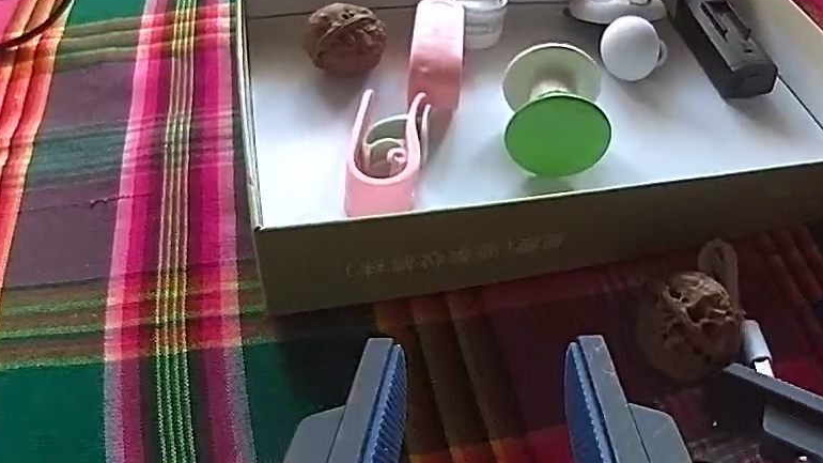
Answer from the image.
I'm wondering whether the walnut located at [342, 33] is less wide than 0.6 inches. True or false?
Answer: false
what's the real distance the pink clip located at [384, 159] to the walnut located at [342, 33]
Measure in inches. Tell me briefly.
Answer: roughly 2.1 inches
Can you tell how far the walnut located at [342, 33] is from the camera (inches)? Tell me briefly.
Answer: It's 8.6 inches away.
